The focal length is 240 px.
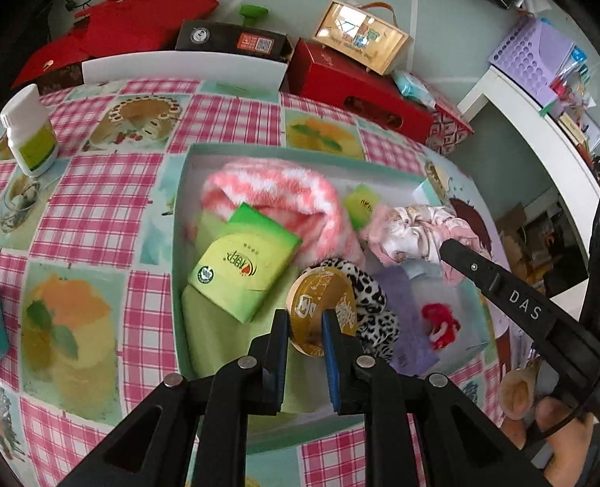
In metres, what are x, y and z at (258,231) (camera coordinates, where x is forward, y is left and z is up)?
(0.145, 0.025, 0.008)

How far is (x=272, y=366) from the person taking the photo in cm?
7.4

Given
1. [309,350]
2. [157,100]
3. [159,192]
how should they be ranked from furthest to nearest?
1. [157,100]
2. [159,192]
3. [309,350]

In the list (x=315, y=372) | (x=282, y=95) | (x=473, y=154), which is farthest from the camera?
(x=473, y=154)

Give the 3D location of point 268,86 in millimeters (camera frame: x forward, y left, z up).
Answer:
(349, 55, 273)

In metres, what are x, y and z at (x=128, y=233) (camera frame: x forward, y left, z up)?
(0.156, 0.136, 0.009)

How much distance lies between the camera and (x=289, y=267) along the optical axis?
0.153 meters

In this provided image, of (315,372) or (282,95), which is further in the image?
(282,95)

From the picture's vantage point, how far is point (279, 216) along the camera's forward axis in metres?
0.174

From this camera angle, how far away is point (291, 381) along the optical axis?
0.418 ft

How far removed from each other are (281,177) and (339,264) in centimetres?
7.1

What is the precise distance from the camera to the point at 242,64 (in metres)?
0.306

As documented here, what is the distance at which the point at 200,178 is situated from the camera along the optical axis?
19.3 centimetres

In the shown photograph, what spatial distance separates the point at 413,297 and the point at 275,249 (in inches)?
5.27

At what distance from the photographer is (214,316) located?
0.133m

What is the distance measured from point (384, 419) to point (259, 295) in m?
0.102

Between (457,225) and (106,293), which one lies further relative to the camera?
(457,225)

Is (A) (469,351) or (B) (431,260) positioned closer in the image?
(B) (431,260)

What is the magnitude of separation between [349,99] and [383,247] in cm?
38.1

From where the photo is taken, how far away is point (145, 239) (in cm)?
15.9

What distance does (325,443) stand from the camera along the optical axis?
0.130 meters

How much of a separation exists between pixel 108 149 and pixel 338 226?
0.815ft

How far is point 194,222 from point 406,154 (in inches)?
13.80
